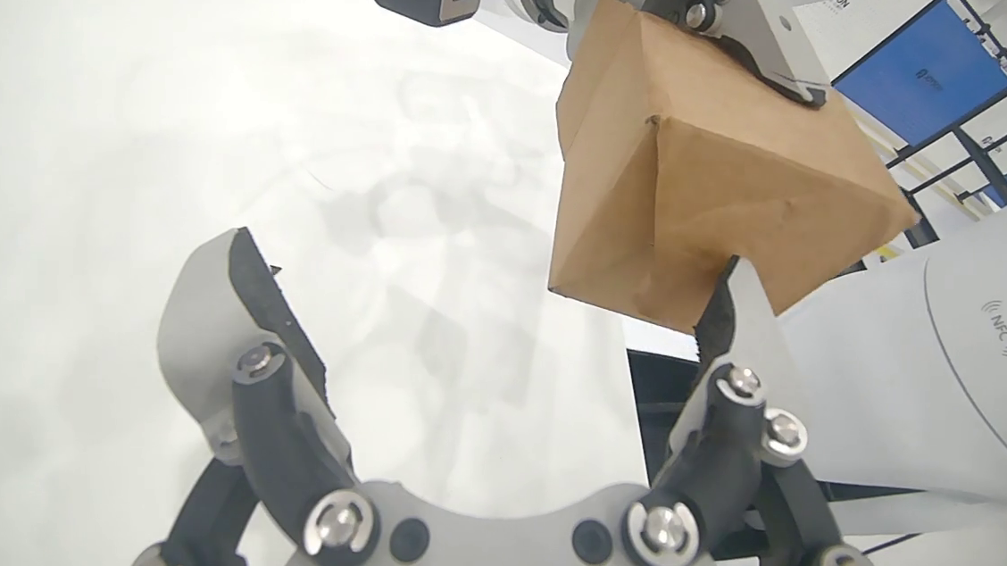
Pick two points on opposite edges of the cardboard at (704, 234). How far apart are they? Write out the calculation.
True span ≈ 8.5 cm
Edge pixels: (666, 326), (767, 87)
Apparent span = sqrt((767 - 666)^2 + (326 - 87)^2) = 259 px
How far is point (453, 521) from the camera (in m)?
0.058
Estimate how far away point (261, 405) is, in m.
0.072
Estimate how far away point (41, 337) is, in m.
0.209
